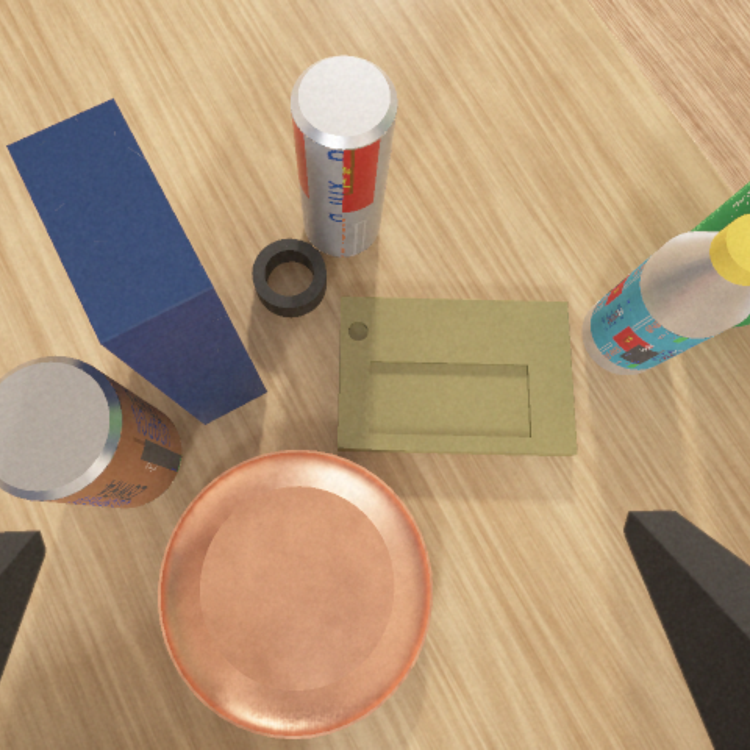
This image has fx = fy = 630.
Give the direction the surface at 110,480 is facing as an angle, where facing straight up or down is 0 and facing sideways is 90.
90°

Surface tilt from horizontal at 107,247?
0°

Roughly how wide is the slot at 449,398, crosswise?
4.7 cm

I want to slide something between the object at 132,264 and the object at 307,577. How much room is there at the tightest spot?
3.5 cm

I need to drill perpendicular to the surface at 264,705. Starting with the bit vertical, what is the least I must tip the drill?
28°

